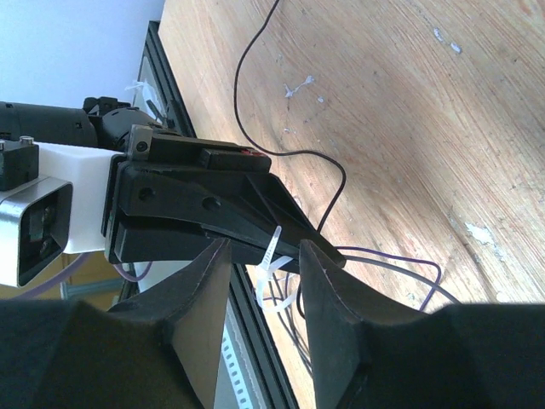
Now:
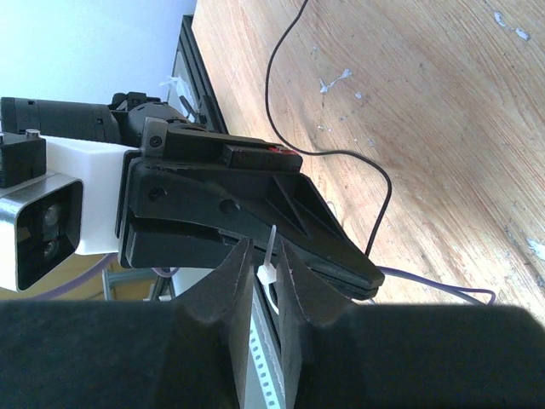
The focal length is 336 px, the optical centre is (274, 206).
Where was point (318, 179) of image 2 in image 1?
[285, 178]
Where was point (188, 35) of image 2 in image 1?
[155, 40]
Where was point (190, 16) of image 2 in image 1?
[156, 22]
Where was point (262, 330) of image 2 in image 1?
[233, 328]
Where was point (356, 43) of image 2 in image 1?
[318, 52]
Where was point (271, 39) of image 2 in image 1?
[238, 46]
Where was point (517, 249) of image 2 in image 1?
[458, 232]
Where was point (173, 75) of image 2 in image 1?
[139, 79]
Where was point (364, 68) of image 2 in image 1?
[326, 75]
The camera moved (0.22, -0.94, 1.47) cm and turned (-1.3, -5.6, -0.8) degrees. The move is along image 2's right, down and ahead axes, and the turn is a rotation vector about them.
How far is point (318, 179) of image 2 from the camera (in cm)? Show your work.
Match in image 1: (285, 178)
Lens distortion: small
Without the rotation = (285, 178) rotated by (1.3, 5.6, 0.8) degrees = (319, 170)
Shift in y = 170 - 179 = -9 px, too small to triangulate
Depth ≈ 30.8 cm
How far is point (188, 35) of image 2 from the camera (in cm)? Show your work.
Match in image 1: (155, 40)
Lens distortion: small
Without the rotation = (155, 40) rotated by (1.3, 5.6, 0.8) degrees = (192, 34)
Shift in x = 192 - 188 = 4 px, too small to triangulate
Depth ≈ 61.7 cm
